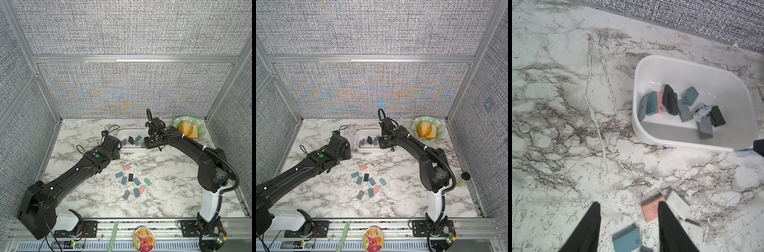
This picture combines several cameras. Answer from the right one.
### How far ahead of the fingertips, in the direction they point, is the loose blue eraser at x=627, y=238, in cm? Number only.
6.2

